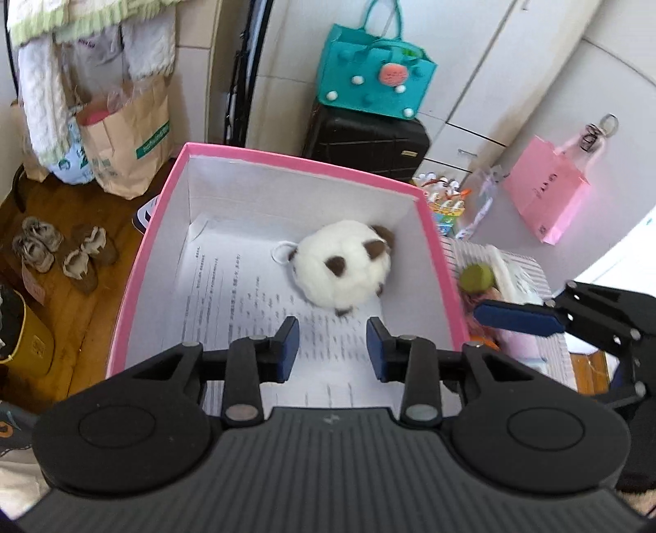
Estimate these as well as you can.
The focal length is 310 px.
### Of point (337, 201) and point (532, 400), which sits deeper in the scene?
It's point (337, 201).

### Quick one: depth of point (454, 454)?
Maybe 4cm.

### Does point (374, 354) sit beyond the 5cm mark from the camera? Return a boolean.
True

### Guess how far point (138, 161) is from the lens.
Estimated at 78cm.

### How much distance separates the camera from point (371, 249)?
Maybe 25cm.

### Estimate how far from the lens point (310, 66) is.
81cm, roughly.

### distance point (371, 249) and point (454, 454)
roughly 21cm

